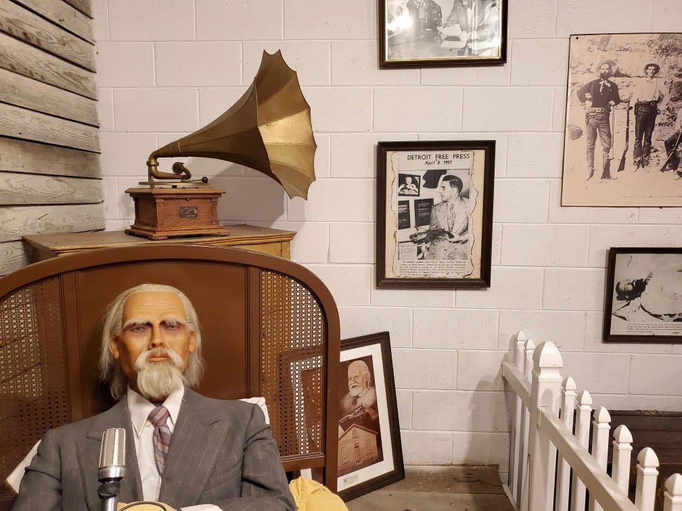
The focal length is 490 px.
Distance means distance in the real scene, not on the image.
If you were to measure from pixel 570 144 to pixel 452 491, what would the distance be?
1.39m

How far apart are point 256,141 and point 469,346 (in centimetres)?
116

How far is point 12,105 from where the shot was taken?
4.80ft

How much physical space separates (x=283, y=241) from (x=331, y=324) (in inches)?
15.8

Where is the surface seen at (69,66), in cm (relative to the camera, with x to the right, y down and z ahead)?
(-95, -66, 173)

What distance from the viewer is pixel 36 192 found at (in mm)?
1574

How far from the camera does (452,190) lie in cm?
191

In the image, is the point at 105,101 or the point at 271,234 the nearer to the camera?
the point at 271,234

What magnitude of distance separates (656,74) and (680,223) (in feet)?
1.84

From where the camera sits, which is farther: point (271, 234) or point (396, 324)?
point (396, 324)

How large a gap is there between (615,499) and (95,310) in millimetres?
1290

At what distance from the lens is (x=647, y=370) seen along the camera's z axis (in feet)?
6.40

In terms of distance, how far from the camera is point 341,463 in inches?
73.7

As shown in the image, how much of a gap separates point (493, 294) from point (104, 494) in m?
1.58

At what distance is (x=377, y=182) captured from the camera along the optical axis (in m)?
1.91

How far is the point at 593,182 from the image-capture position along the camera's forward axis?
1873 millimetres

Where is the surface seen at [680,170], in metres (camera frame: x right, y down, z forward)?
(1.27, -0.32, 1.85)

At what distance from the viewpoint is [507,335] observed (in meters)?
1.98

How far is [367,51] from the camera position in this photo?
6.13 ft

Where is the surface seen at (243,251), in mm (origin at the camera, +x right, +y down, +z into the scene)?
(-254, -10, 1296)
